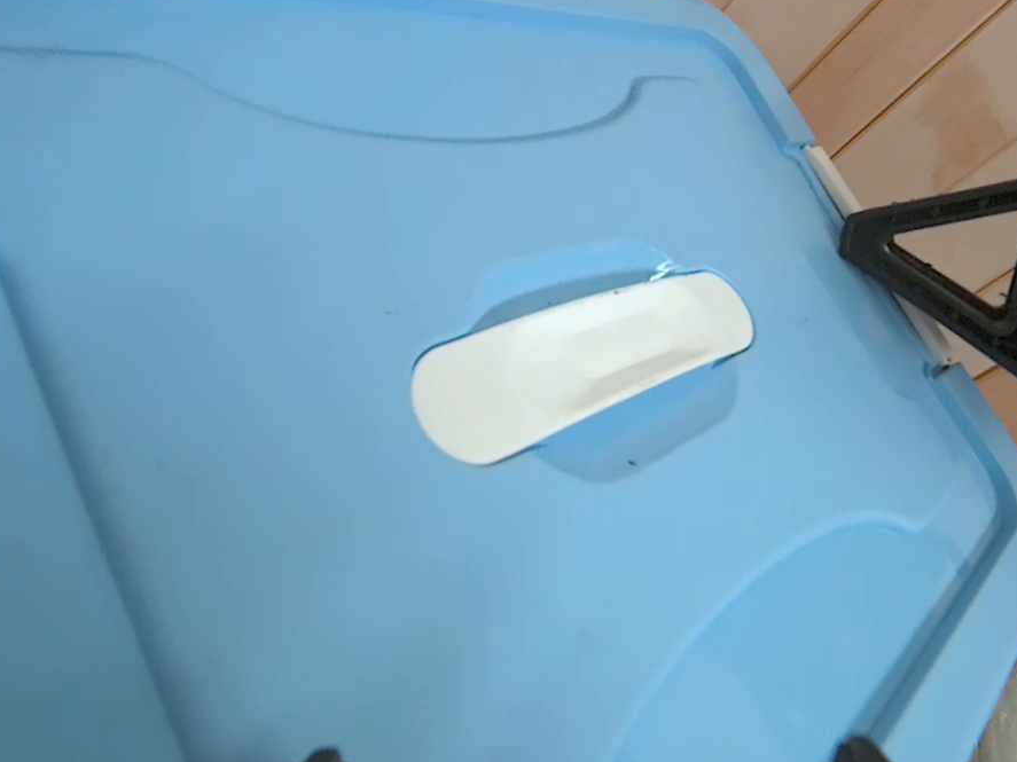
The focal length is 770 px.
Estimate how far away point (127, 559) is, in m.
0.106
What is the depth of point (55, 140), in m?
0.126
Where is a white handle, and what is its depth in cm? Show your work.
Pixel: (524, 378)
Edges: (562, 305), (599, 411)
Size in the image = sqrt((599 - 562)^2 + (411 - 305)^2) = 112 px
Real size ≈ 2.5 cm
Distance = focal length * real size / size in the image = 770 * 2.5 / 112 = 17.2 cm
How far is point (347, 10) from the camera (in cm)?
18.1
